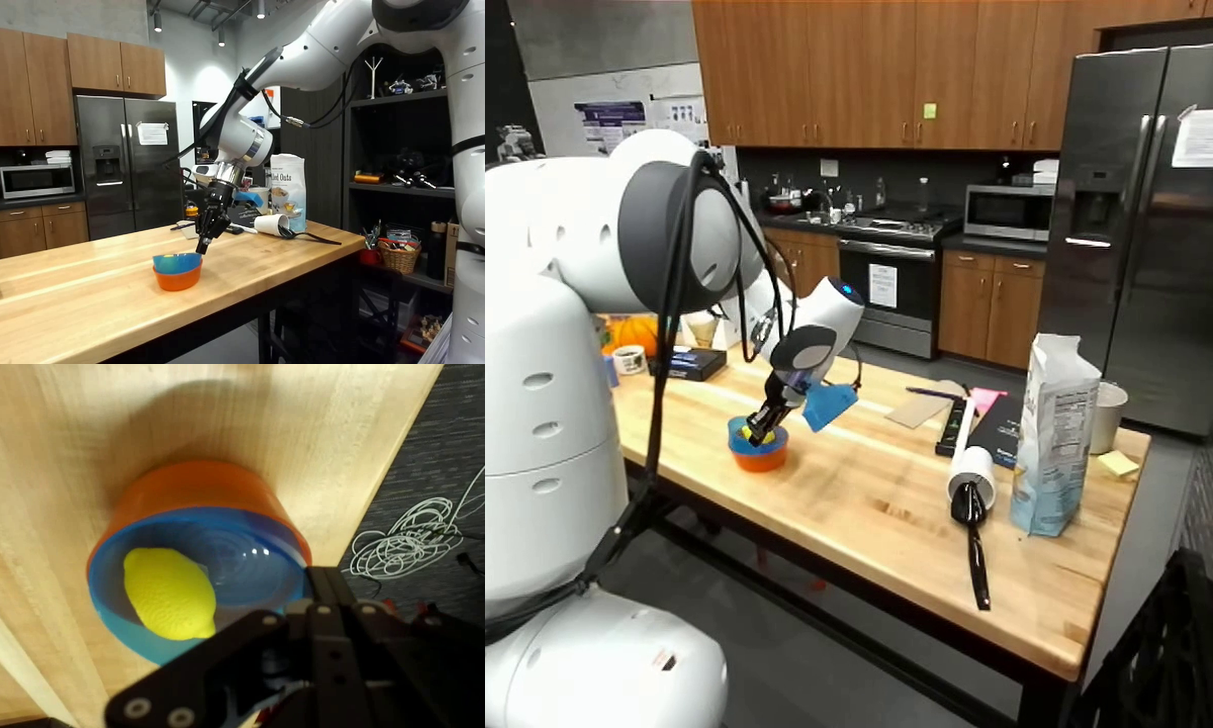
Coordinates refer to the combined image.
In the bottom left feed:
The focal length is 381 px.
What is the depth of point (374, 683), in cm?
9.6
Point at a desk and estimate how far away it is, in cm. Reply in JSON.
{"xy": [0, 467], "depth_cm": 19.3}
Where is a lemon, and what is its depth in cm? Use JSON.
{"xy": [170, 593], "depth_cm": 18.3}
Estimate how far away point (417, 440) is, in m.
1.488
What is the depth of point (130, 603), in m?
0.192
